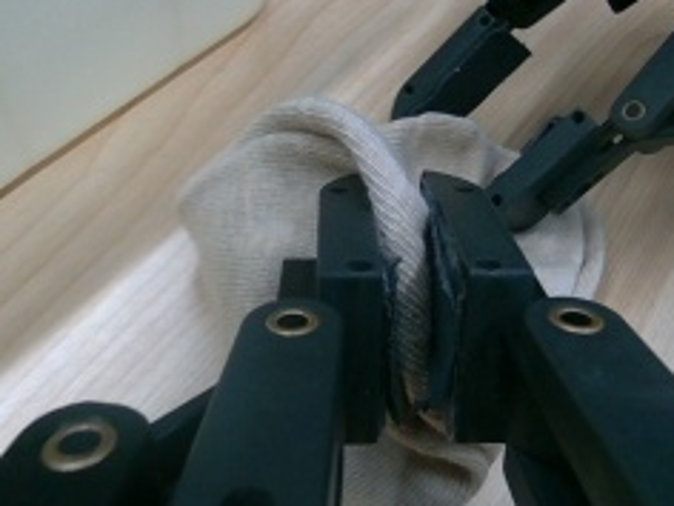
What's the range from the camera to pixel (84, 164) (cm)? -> ~18.0 cm
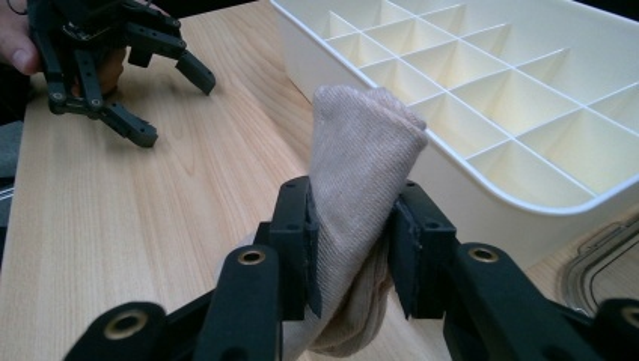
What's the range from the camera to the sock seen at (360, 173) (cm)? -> ~8.1 cm
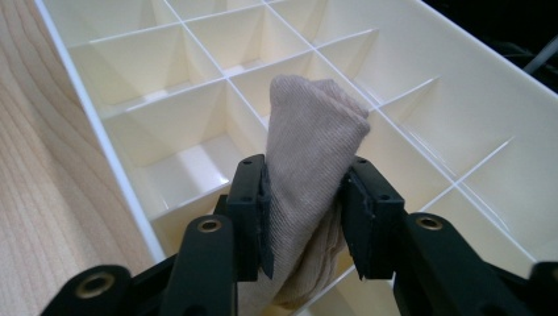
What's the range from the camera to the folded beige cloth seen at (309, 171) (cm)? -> ~8.0 cm
